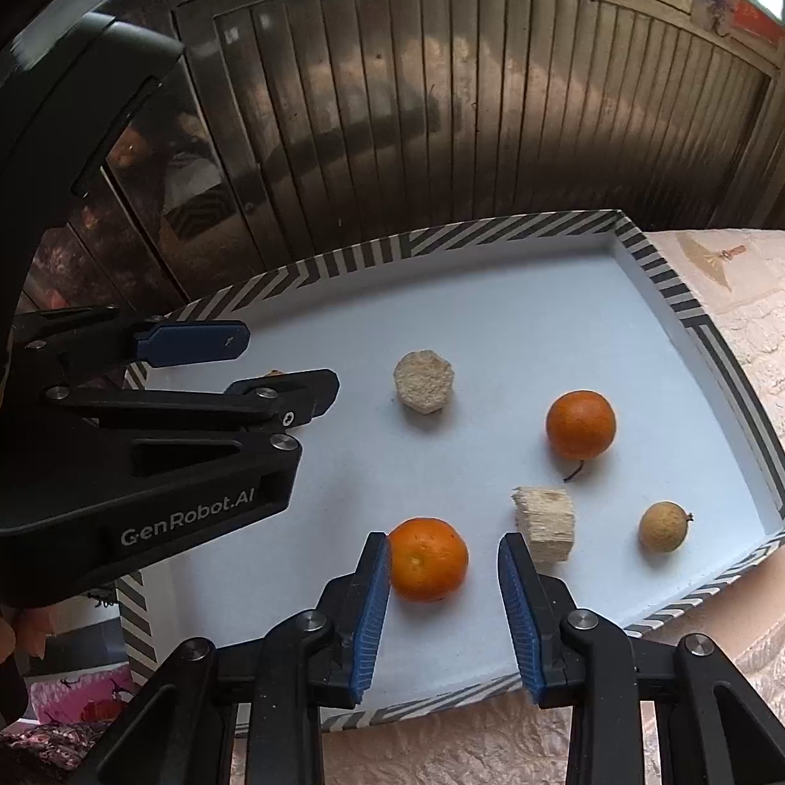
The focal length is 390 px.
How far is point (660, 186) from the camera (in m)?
0.357
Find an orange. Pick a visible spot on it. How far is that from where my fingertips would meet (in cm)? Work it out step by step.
Where the fingertips would meet: pixel (441, 553), depth ≈ 12.9 cm
Orange: pixel (426, 547), depth ≈ 14.3 cm
Forward = object depth - fingertip depth = 14.3 - 12.9 = 1.4 cm
Right of the fingertips ≈ -0.5 cm
Down from the fingertips ≈ 0.1 cm
Distance = √(forward² + right² + down²) = √(1.4² + (-0.5)² + 0.1²) = 1.5 cm
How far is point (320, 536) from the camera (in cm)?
17.2
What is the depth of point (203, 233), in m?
0.228
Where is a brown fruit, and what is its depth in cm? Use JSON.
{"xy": [663, 524], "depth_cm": 14.6}
